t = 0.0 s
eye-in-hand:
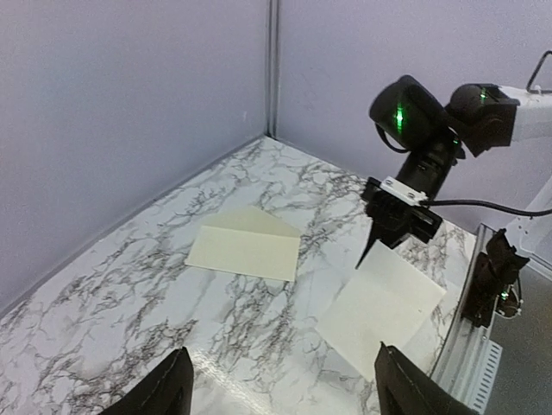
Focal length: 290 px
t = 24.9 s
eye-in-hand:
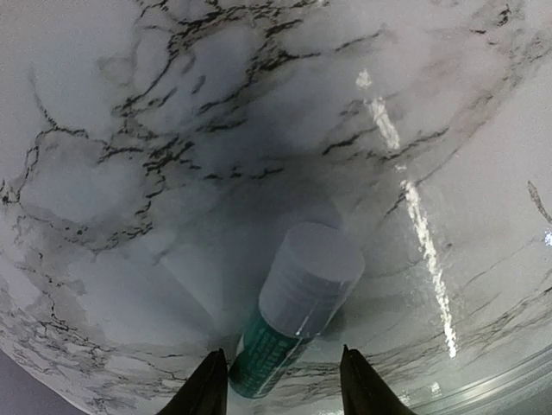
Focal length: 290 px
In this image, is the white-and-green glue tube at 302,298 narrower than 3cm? yes
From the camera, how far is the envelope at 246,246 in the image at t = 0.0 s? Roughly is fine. approx. 59cm
